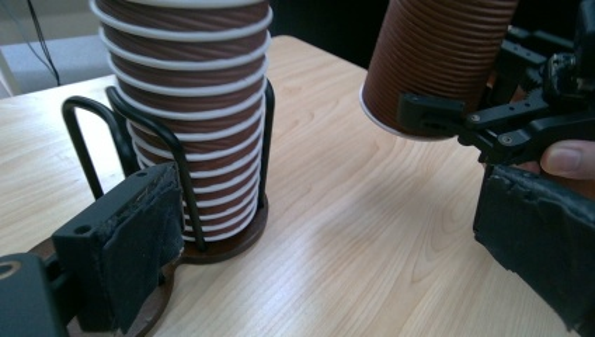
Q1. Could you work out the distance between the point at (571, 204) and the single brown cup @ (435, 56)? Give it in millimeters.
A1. 144

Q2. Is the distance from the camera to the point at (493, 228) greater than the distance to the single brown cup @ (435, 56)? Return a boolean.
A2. False

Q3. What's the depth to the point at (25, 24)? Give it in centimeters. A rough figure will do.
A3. 112

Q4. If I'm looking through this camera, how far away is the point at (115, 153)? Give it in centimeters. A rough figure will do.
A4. 32

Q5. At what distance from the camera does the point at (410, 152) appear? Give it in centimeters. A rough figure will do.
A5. 40

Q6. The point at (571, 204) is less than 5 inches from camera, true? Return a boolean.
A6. True

